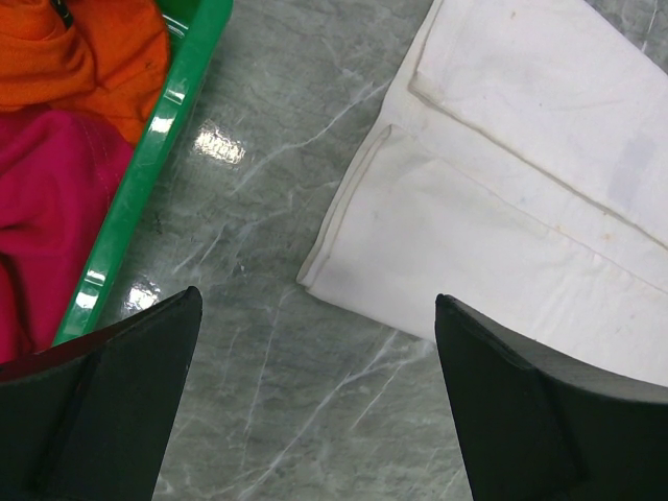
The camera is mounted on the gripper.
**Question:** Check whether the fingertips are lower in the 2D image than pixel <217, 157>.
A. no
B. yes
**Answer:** B.

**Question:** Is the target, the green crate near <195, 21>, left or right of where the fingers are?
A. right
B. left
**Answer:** B.

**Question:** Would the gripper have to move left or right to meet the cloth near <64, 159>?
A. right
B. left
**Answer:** B.

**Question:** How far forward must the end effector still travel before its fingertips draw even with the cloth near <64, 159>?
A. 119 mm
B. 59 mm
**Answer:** B.

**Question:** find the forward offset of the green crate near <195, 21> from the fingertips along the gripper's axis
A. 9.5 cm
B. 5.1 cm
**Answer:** A.

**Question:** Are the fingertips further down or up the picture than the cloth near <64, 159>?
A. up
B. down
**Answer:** B.

